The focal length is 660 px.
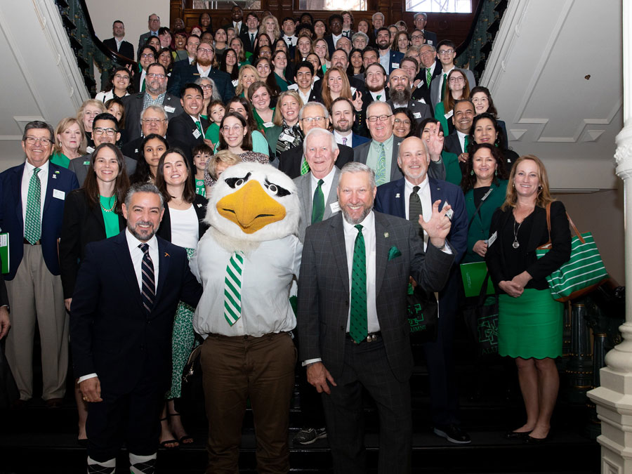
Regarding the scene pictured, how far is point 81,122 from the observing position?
568 centimetres

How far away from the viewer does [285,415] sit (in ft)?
10.2

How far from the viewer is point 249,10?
13.4 metres

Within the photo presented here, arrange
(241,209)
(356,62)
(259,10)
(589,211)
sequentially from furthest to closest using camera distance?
(259,10)
(589,211)
(356,62)
(241,209)

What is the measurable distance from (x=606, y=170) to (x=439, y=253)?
22.8ft

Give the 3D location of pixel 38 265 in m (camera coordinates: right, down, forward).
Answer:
(-1.78, 0.18, 4.12)

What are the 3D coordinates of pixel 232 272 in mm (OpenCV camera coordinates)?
(-397, 169, 3091)

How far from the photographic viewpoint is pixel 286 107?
5.26 m

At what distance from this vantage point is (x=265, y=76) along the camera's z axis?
7.18m

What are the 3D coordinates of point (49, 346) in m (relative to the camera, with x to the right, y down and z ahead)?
(-1.69, 0.70, 4.09)

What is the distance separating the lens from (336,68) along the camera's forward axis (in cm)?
609

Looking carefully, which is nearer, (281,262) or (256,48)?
(281,262)

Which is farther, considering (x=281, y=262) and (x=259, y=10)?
(x=259, y=10)

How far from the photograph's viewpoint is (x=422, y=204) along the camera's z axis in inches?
157

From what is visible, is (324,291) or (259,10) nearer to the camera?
(324,291)

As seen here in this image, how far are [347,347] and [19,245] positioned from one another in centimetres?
231

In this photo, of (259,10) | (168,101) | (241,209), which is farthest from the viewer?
(259,10)

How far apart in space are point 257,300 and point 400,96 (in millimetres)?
3796

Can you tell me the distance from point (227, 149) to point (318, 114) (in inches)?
29.2

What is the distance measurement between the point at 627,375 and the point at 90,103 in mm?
4694

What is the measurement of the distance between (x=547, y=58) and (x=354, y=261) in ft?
17.3

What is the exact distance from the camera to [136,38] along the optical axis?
13305mm

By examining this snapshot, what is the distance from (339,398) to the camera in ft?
10.3
